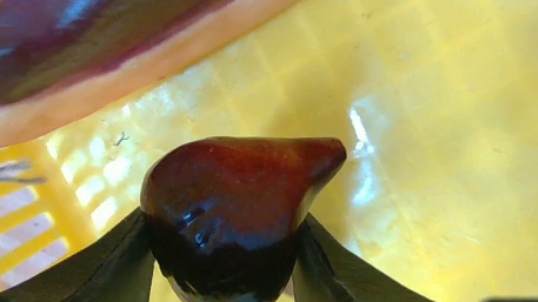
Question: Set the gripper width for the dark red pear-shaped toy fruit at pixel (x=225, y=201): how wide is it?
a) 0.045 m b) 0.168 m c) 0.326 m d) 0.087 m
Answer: a

